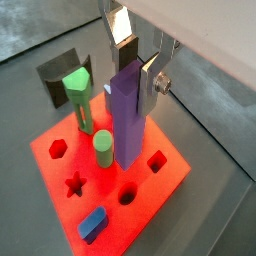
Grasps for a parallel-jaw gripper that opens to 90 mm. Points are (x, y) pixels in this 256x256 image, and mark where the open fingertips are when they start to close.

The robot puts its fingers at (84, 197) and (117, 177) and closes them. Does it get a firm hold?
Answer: No

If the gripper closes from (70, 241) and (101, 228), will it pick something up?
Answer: No

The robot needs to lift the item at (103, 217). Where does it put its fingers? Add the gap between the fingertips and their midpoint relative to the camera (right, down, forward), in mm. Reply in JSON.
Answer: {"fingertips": [[88, 212], [102, 241]], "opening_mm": 39, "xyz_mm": [-45, 110, 234]}

